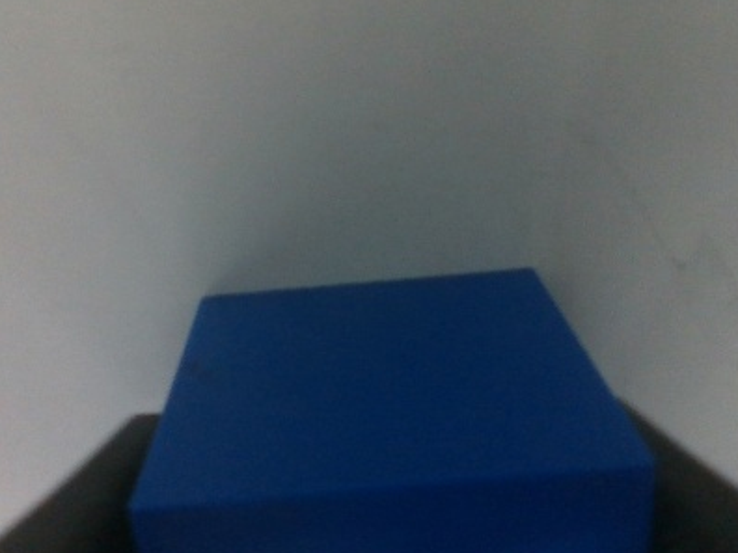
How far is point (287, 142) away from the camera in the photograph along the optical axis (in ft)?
0.397

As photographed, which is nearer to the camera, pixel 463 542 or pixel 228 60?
pixel 463 542

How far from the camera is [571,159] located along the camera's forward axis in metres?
0.126

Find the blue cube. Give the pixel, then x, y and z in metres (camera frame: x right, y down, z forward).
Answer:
(384, 388), at (0.002, 0.014, 0.105)

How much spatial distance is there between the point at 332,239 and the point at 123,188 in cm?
3.1

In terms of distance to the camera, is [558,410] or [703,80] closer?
[558,410]

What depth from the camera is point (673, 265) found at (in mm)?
133

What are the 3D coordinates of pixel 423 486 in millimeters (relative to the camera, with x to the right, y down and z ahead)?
(6, 22, 90)

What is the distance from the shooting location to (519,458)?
93 mm

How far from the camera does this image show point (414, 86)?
0.393 feet

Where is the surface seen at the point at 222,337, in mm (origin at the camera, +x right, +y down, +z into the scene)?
(-20, 9, 118)

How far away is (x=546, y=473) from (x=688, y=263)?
5.7 cm

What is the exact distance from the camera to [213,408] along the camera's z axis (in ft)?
0.338

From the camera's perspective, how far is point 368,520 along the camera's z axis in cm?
9.1

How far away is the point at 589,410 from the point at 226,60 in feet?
0.219

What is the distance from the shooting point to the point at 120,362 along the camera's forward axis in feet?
0.428

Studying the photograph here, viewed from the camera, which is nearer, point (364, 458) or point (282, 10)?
point (364, 458)

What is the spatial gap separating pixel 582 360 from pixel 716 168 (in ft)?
0.131
